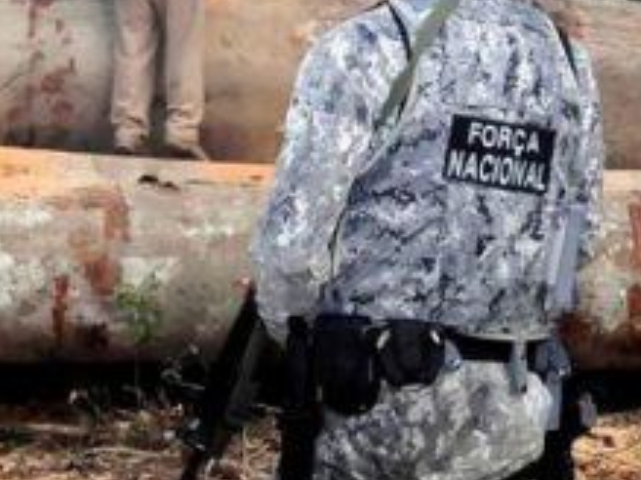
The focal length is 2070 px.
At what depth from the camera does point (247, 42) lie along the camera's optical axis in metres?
10.1

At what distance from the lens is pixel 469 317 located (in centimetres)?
413

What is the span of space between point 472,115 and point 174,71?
225 inches

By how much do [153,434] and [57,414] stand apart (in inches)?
22.1

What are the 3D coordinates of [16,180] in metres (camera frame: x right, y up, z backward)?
(-1.29, 0.26, -8.72)

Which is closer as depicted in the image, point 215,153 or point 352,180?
point 352,180

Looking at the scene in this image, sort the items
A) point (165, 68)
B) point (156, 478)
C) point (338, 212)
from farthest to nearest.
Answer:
point (165, 68) → point (156, 478) → point (338, 212)

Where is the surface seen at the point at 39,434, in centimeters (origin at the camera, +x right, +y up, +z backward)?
(-118, -82, -863)

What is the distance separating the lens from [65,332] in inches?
334

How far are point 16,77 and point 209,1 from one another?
104 centimetres

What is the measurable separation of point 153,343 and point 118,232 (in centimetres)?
48

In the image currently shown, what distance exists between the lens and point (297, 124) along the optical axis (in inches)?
158

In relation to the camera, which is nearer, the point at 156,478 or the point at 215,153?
the point at 156,478

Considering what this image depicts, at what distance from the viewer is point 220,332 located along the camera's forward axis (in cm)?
870

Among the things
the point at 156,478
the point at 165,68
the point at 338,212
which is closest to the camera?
the point at 338,212

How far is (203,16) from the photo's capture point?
9.95m

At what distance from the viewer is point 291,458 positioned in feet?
13.5

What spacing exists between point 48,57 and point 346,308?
5.99 metres

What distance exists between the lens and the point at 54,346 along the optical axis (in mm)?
8509

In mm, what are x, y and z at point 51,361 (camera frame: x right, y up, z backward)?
(-1131, -510, -8653)

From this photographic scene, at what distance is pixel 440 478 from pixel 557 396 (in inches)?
13.2

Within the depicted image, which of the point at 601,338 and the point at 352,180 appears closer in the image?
the point at 352,180

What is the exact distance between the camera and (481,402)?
13.6 feet
